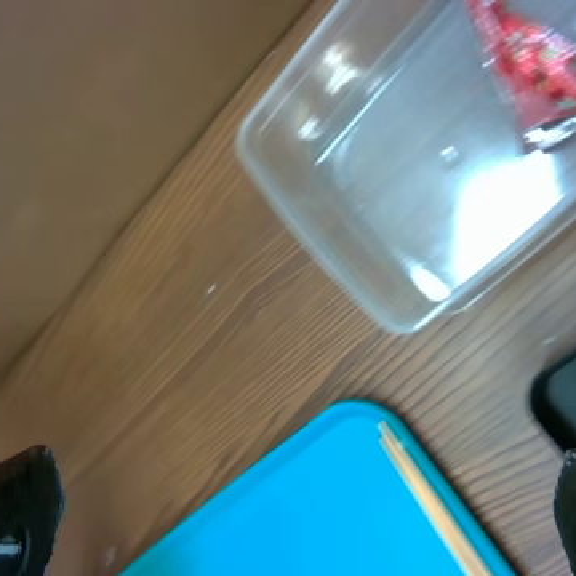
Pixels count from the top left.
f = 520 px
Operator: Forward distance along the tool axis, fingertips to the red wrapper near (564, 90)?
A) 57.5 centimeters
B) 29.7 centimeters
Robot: B)
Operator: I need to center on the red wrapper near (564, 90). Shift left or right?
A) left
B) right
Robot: B)
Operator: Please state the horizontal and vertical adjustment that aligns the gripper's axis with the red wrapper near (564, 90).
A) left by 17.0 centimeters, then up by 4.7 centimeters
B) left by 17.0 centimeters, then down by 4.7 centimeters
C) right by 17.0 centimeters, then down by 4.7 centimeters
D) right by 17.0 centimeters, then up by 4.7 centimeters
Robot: D)
